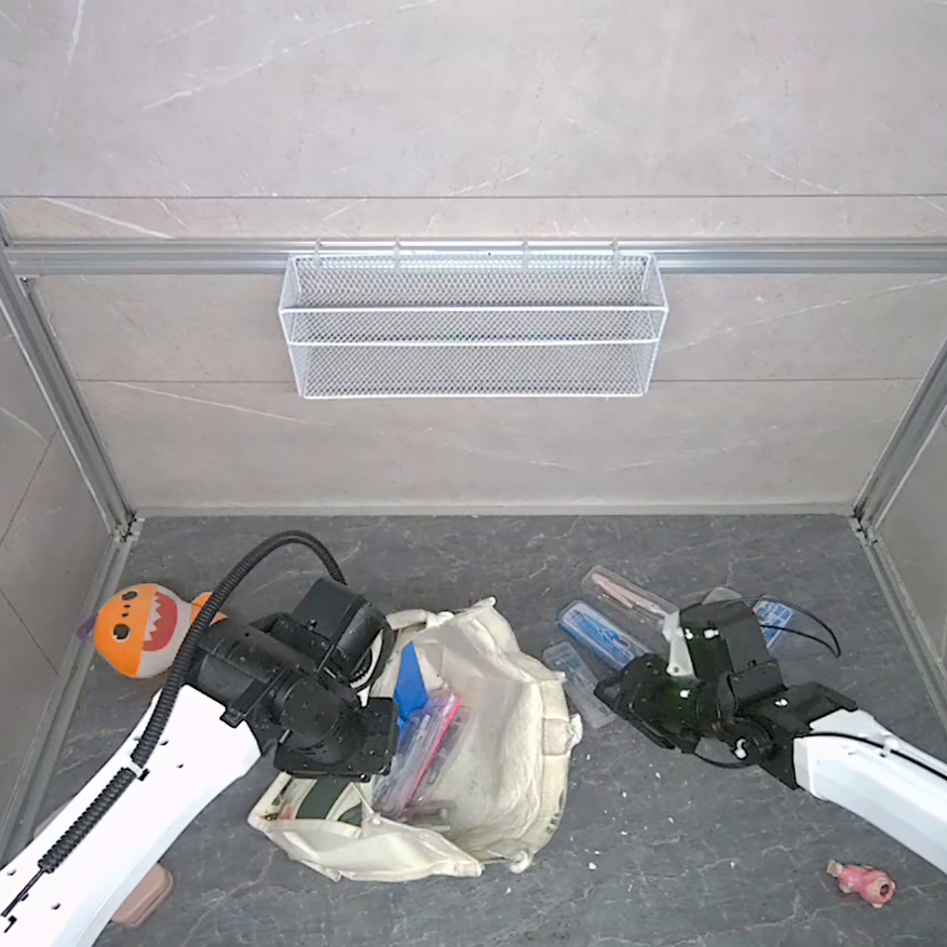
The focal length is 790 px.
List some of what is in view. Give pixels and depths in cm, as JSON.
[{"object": "small pink toy figure", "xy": [865, 882], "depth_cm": 84.2}, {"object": "white wire mesh basket", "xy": [449, 345], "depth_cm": 100.7}]
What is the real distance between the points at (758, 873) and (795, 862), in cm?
4.7
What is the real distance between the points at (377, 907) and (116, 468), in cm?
76.4
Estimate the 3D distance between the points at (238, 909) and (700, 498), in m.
0.891
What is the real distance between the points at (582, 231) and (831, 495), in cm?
62.7
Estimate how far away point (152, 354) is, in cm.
105.3
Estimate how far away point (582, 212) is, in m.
0.913
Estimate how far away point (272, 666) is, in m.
0.500
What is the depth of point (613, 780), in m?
0.949
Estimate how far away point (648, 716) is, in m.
0.781
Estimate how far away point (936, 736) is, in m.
0.997
